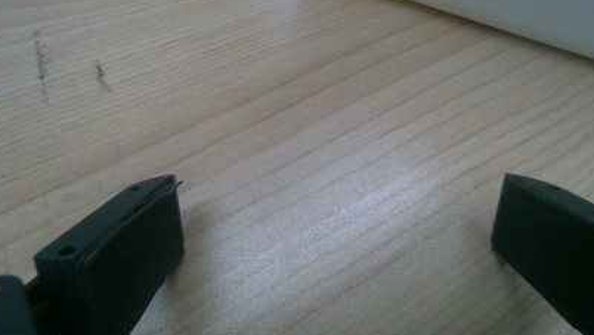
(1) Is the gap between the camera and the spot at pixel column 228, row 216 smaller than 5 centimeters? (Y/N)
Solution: N
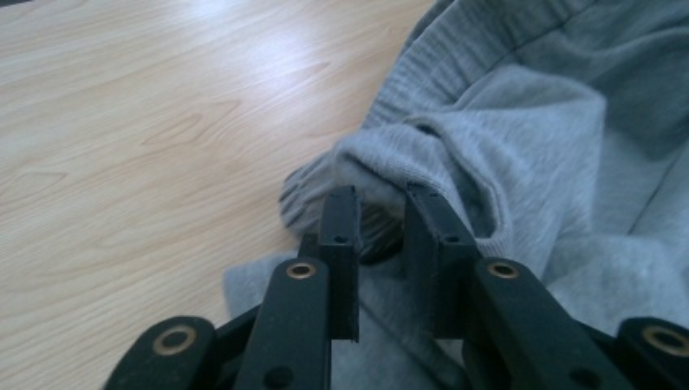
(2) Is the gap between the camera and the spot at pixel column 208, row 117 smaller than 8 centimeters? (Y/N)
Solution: N
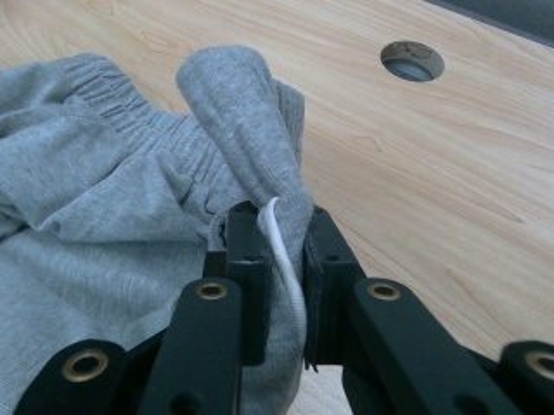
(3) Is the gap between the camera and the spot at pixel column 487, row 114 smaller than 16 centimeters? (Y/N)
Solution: N
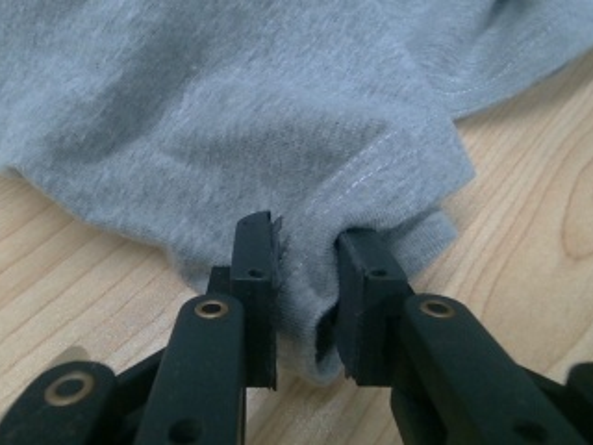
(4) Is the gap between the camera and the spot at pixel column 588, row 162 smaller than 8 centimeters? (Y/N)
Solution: N
